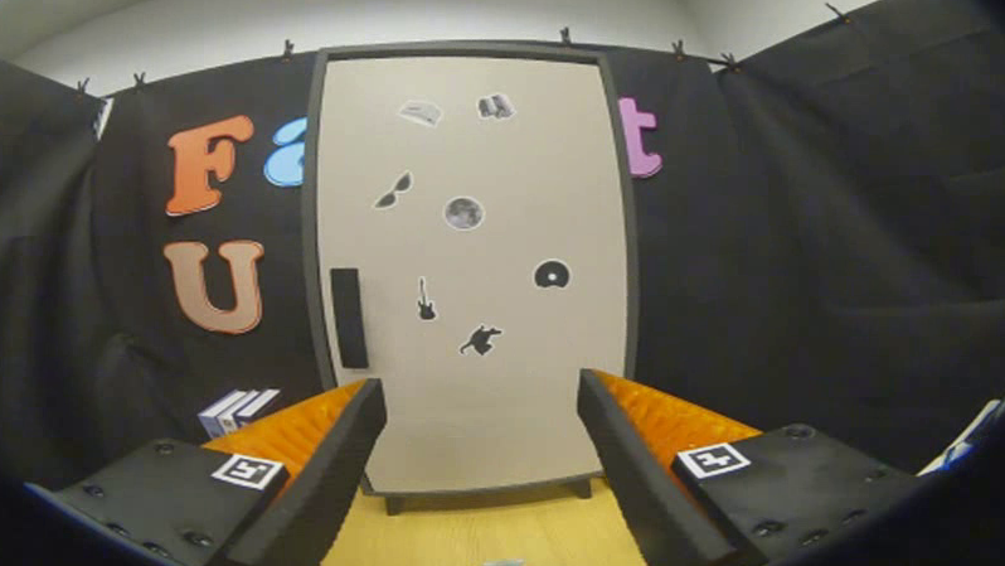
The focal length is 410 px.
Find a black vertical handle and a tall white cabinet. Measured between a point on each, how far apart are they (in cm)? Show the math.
Black vertical handle: at (349, 317), depth: about 45.6 cm
Tall white cabinet: at (471, 275), depth: about 48.9 cm
Offset across the image: about 15.2 cm
Depth offset = 48.9 - 45.6 = 3.3 cm
Distance = sqrt(offset across the image^2 + depth offset^2) = sqrt(15.2^2 + 3.3^2) = 15.6 cm
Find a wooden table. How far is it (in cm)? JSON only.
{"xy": [441, 541], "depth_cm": 53.7}
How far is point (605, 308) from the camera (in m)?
0.50
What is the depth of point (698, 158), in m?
1.10
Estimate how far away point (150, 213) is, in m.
0.94
